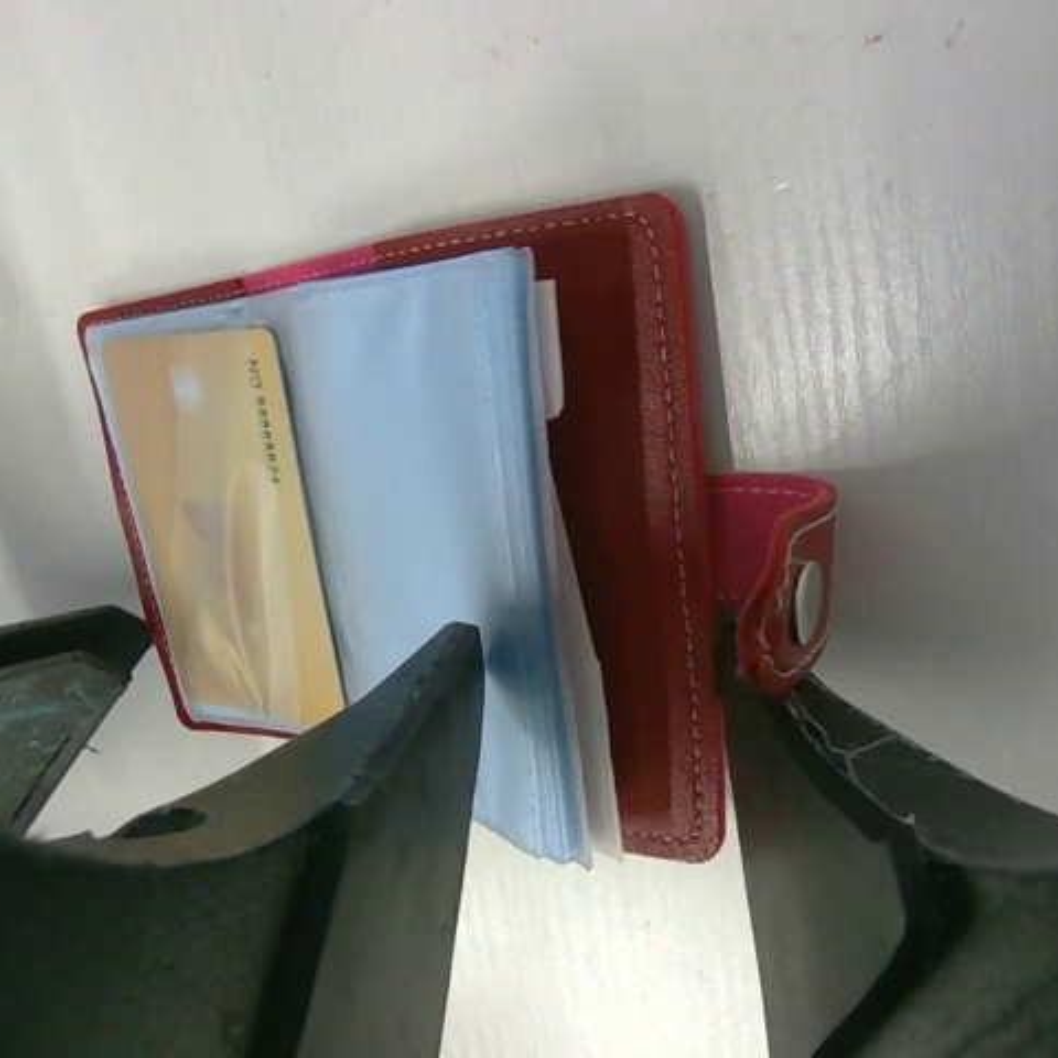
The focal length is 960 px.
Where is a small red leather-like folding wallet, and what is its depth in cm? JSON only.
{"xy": [702, 545], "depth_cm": 13.9}
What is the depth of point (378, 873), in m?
0.07
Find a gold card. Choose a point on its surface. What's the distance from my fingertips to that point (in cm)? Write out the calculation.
Where the fingertips would meet: pixel (600, 640), depth ≈ 15.0 cm
Gold card: pixel (197, 384), depth ≈ 18.8 cm
Forward = object depth - fingertip depth = 18.8 - 15.0 = 3.8 cm
Right of the fingertips ≈ -8.0 cm
Down from the fingertips ≈ -4.6 cm
Straight-line distance = √(forward² + right² + down²) = √(3.8² + (-8.0)² + (-4.6)²) = 10.0 cm
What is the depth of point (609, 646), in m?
0.15
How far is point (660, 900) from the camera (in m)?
0.18
